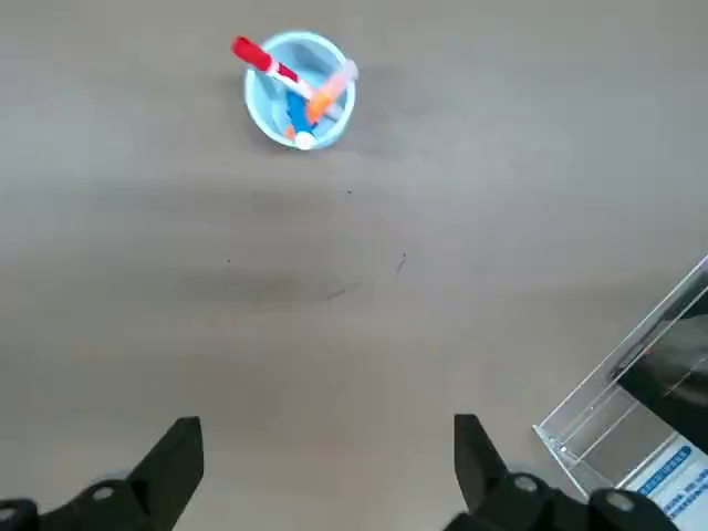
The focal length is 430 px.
> Distance of the spot at pixel x=521, y=105 from camera < 700 millimetres? Yes or no?
Yes.
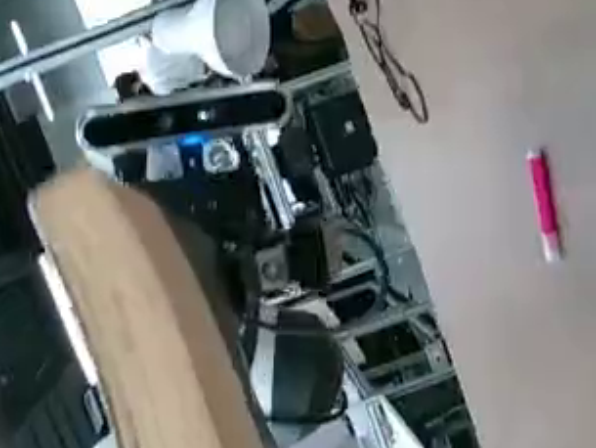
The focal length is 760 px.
> Distance of the spot at pixel x=507, y=161 from camera < 400 millimetres? Yes or no?
No.
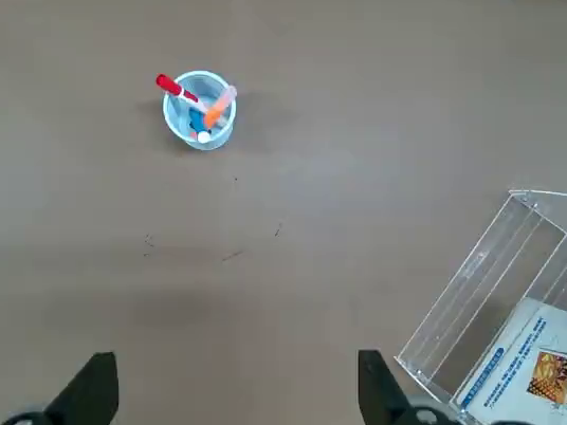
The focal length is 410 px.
> Distance of the spot at pixel x=564, y=262 from camera < 1200 millimetres? Yes or no?
Yes.
